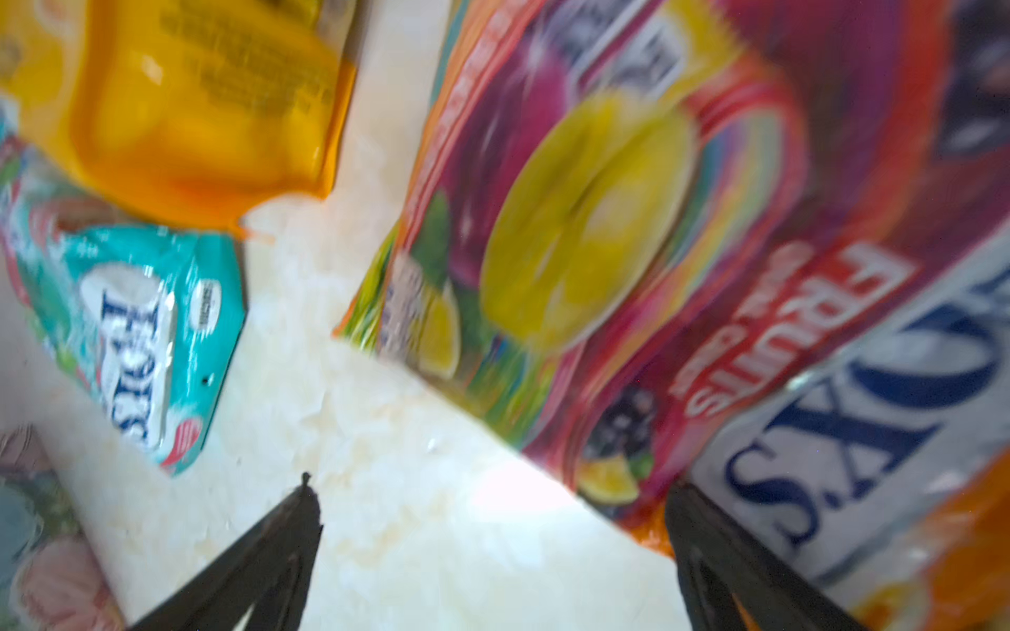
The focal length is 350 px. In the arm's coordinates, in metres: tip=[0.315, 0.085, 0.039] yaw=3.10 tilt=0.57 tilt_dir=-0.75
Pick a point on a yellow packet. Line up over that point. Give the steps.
Yellow packet: pixel (184, 101)
Where the gripper would land: (523, 448)
Error right in the picture ≈ -0.068 m
Error up in the picture ≈ 0.097 m
Picture right, in the arm's axes = (cos(yaw), sin(yaw)) = (cos(3.10), sin(3.10)) = (-0.999, 0.042)
Picture up, in the arm's axes = (-sin(yaw), cos(yaw)) = (-0.042, -0.999)
Move = error right · picture right + error up · picture up = -0.068 · (-0.999, 0.042) + 0.097 · (-0.042, -0.999) = (0.064, -0.100) m
Target = tip + move = (0.315, 0.085) + (0.064, -0.100) = (0.379, -0.015) m
Distance to move = √(0.064² + (-0.100)²) = 0.119 m
Already lined up (within 0.02 m)? 0.119 ≥ 0.02, so no
